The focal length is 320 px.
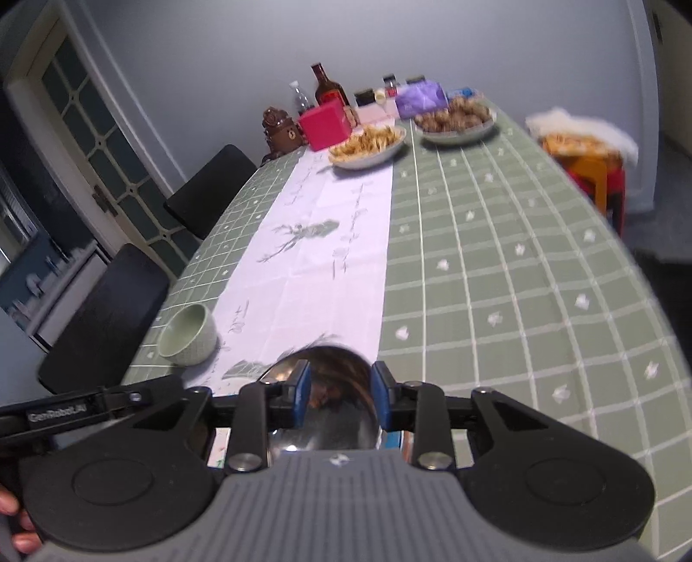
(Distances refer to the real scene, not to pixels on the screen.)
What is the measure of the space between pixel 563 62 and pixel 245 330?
1331 millimetres

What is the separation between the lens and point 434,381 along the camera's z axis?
11.30 inches

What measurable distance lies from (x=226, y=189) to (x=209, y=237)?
0.850 feet

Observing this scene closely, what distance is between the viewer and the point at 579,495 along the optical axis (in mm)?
37

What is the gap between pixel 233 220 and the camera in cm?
78.4

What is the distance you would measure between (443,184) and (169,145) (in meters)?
1.270

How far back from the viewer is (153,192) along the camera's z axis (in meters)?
1.547

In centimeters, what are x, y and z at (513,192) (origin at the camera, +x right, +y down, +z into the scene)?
(26.5, -15.4, 43.3)

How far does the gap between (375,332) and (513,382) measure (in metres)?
0.162

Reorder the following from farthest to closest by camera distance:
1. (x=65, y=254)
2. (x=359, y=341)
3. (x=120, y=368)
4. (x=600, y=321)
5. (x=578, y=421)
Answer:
(x=65, y=254), (x=120, y=368), (x=359, y=341), (x=600, y=321), (x=578, y=421)

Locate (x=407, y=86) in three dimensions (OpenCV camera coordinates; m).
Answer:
(0.200, -0.621, 0.825)

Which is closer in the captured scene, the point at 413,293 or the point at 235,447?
the point at 235,447

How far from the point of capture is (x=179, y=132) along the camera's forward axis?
115.9 cm

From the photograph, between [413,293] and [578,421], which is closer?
[578,421]

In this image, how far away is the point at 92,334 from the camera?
0.559 metres

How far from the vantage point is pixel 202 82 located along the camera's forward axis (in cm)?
99.3

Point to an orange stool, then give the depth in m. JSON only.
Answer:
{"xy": [593, 173], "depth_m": 0.700}

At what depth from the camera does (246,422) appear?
71 mm
